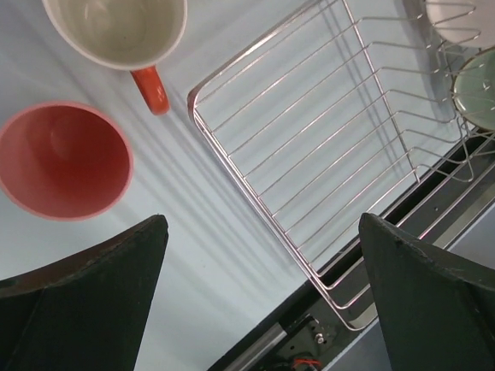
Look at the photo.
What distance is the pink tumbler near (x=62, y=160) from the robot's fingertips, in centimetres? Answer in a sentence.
The pink tumbler near (x=62, y=160) lies roughly 23.5 centimetres from the fingertips.
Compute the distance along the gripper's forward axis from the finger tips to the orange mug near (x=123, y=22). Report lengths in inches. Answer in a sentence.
Counting only the direction the gripper points, the orange mug near (x=123, y=22) is ahead of the jaw tips by 8.2 inches.
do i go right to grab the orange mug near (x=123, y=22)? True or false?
False
